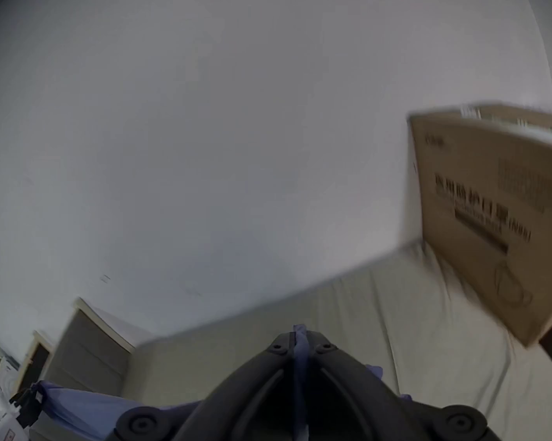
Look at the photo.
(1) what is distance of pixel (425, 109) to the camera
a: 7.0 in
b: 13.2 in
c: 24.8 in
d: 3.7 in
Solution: c
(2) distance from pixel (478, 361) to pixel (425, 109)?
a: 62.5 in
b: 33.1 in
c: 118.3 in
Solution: b
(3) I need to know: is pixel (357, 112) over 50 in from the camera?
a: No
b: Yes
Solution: a
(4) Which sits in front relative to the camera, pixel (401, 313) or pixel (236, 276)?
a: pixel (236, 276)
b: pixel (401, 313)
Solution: b
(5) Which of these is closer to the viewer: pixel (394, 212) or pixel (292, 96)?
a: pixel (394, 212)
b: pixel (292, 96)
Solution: b
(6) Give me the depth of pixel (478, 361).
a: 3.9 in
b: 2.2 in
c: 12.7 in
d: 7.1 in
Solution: c
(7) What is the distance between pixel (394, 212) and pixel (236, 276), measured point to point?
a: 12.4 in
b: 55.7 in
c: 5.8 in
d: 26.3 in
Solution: d
